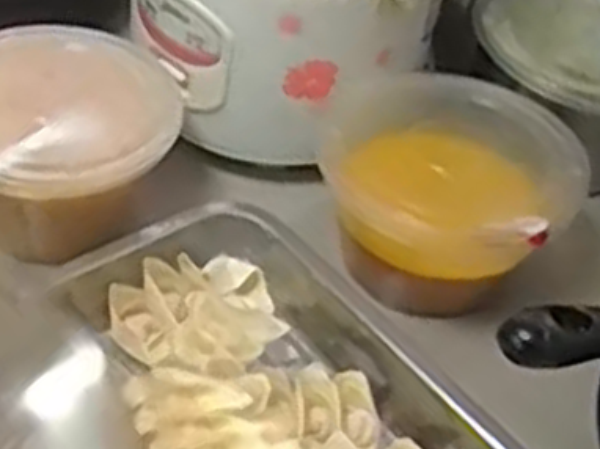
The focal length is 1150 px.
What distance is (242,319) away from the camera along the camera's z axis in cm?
72.5

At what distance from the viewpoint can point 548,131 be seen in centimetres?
76.9

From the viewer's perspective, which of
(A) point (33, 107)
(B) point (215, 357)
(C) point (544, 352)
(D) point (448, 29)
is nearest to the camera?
(C) point (544, 352)

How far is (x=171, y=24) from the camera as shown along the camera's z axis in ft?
2.576

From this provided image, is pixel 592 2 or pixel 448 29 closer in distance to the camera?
pixel 592 2

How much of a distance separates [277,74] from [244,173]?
0.309 feet

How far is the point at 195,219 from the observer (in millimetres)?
759

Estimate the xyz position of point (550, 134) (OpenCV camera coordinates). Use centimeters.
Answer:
(16.4, -6.0, 76.8)

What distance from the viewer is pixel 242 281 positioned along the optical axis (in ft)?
2.479

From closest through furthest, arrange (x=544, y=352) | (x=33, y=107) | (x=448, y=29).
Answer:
1. (x=544, y=352)
2. (x=33, y=107)
3. (x=448, y=29)

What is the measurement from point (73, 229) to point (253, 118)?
5.89 inches

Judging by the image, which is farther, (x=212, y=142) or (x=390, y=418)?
(x=212, y=142)

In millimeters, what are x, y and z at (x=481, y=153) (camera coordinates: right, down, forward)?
(118, -47, 761)

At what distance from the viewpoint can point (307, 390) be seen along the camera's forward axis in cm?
68.9

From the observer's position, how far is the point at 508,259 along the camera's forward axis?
720 mm

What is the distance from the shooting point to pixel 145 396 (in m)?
0.570

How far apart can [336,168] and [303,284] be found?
0.099 metres

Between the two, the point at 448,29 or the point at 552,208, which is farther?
the point at 448,29

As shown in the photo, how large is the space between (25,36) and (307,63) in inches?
7.66

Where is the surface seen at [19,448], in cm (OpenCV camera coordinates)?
(-12.9, 10.3, 52.9)

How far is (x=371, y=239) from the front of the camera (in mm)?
738

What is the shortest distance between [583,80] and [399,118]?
0.132 metres

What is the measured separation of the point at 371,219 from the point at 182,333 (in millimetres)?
138
